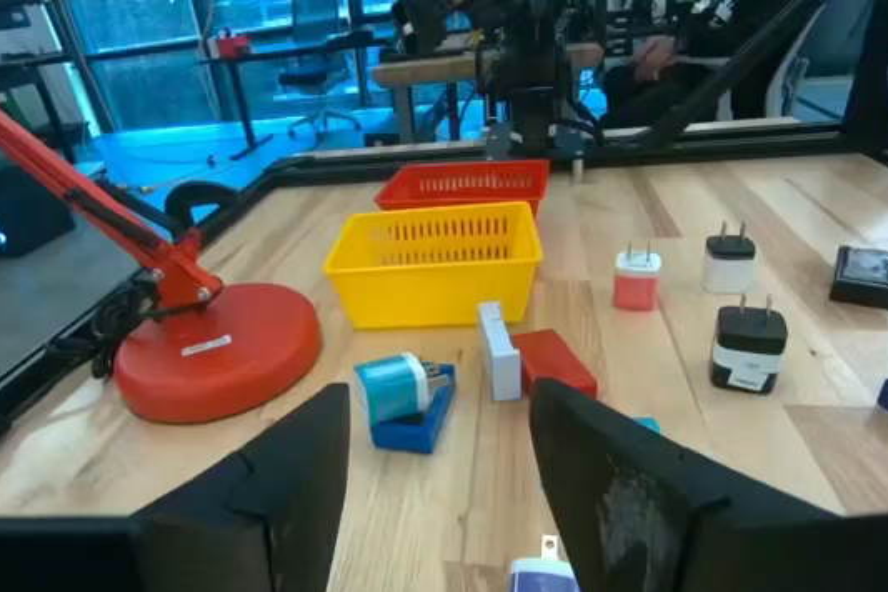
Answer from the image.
If the robot picked up the blue block at (x=405, y=434), it would carry it to the black plug-like cube at (x=865, y=285) by moving it to the right in the frame.
Vertical direction in the photo, the blue block at (x=405, y=434) to the black plug-like cube at (x=865, y=285): up.
Sliding the yellow tray at (x=472, y=267) over to the blue block at (x=405, y=434) would move it in the image in this vertical direction: down.
